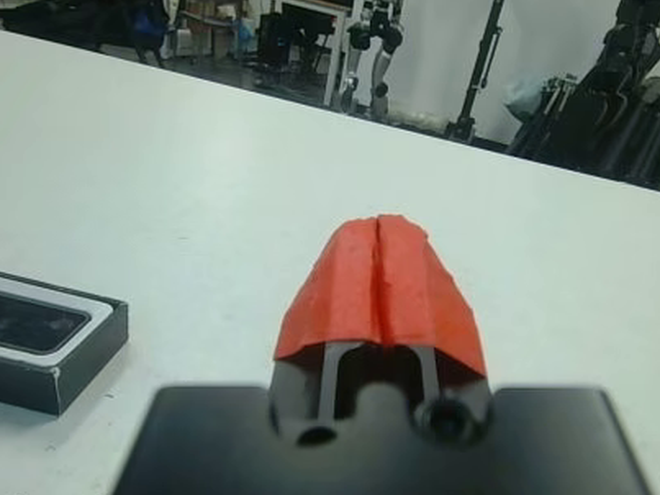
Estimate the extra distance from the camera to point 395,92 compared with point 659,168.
It's 0.619 metres farther away.
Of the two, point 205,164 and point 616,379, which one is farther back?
Looks like point 205,164.
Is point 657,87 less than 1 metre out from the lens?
no
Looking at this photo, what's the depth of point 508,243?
Estimated at 0.391 metres.
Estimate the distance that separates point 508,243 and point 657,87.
~2.548 metres
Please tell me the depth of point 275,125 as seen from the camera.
Its depth is about 0.555 metres.
